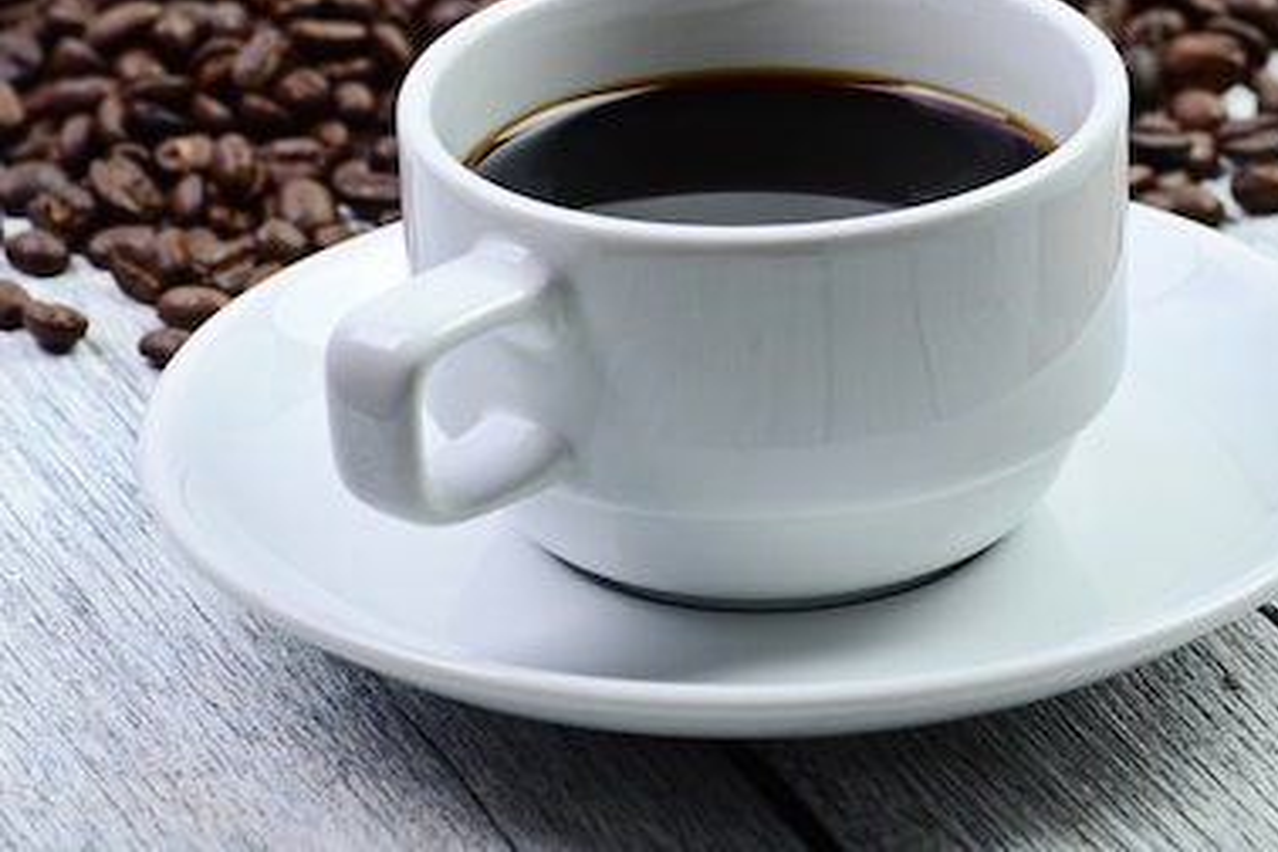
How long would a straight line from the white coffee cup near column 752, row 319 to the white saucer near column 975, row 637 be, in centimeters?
I'd say 4.7 cm.
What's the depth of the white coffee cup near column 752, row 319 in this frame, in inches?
About 19.3 in.
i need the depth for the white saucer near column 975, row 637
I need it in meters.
I'd estimate 0.511 m.
